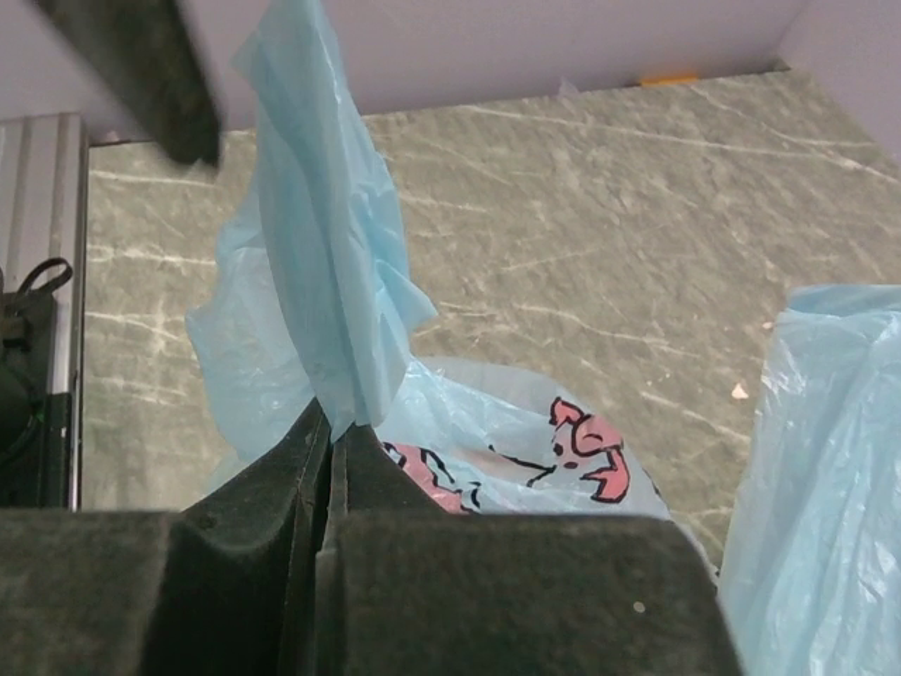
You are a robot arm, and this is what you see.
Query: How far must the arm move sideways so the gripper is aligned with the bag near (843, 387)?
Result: right by 12.0 centimetres
